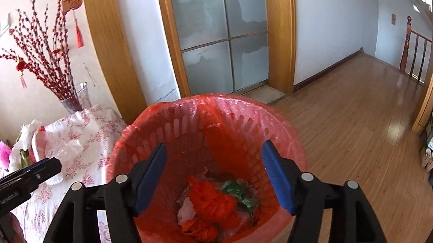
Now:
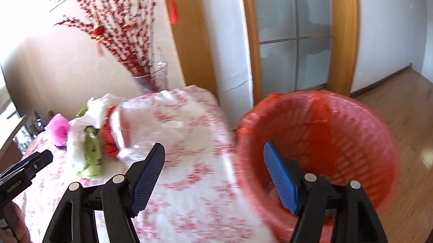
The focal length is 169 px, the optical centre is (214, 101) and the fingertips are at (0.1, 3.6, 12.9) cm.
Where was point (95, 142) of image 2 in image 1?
[26, 162]
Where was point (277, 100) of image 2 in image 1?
[155, 111]
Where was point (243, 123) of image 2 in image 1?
[120, 137]
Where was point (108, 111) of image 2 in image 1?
[31, 135]
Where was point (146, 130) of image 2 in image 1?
[56, 149]
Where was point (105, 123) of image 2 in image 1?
[30, 146]
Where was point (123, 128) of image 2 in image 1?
[40, 149]
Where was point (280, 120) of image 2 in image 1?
[165, 130]
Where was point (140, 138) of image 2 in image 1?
[51, 156]
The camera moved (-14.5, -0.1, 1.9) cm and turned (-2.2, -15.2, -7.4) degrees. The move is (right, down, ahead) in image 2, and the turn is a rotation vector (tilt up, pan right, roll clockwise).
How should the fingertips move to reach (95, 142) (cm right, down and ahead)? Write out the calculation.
In image 1: (26, 162)
Lens distortion: too large to triangulate
Depth: about 24.4 cm
Right of the camera: about -21.5 cm
Down from the camera: about 7.5 cm
Offset = (right, down, depth) - fingertips = (-21.5, 7.5, 24.4) - (0.1, 3.6, 12.9) = (-21.6, 3.9, 11.5) cm
Between the fingers? no
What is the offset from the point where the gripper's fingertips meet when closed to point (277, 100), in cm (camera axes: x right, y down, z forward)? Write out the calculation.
In image 1: (155, 111)
Lens distortion: too large to triangulate
Depth: about 29.8 cm
Right of the camera: about 11.7 cm
Down from the camera: about -0.1 cm
Offset = (right, down, depth) - fingertips = (11.7, -0.1, 29.8) - (0.1, 3.6, 12.9) = (11.6, -3.7, 16.9) cm
Between the fingers? no
